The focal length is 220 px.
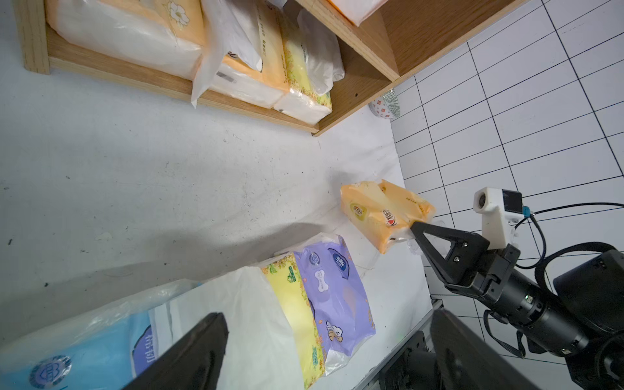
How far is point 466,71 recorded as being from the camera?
67.2 cm

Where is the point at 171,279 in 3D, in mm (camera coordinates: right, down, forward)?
(-134, 71, 196)

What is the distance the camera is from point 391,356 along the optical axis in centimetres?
41.5

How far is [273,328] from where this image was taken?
16.6 centimetres

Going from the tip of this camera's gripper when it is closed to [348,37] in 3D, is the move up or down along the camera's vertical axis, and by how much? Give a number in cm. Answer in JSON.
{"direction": "up", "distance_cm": 19.1}

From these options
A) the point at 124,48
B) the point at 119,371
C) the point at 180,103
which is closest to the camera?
the point at 119,371

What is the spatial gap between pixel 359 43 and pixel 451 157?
59.2 cm

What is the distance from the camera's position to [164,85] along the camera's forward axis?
213mm

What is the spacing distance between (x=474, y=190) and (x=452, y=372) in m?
0.69

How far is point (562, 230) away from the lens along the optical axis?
510mm

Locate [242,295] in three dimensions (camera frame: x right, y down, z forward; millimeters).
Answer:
(-57, 69, 160)

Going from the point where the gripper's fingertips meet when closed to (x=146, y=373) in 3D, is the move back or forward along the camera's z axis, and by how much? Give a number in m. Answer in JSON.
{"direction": "back", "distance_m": 0.031}

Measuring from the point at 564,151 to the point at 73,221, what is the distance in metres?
0.85

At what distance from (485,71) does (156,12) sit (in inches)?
31.35

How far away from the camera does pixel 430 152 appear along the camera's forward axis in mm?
725

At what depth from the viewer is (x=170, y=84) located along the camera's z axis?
8.53 inches

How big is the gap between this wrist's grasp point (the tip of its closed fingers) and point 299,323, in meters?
0.14

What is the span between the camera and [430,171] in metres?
0.72

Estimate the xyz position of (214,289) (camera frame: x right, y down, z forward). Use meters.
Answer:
(-0.076, 0.063, 0.158)

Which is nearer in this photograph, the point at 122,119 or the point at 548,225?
the point at 122,119

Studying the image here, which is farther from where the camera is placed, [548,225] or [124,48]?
[548,225]

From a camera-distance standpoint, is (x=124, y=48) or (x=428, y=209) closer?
(x=124, y=48)

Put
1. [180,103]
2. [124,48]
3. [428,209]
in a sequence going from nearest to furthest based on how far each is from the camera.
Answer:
[124,48]
[180,103]
[428,209]

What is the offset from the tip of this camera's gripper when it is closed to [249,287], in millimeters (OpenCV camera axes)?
(-54, 14, 70)

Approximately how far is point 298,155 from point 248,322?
0.25m

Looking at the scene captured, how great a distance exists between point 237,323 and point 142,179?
0.488 ft

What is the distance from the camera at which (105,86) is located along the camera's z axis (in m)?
0.19
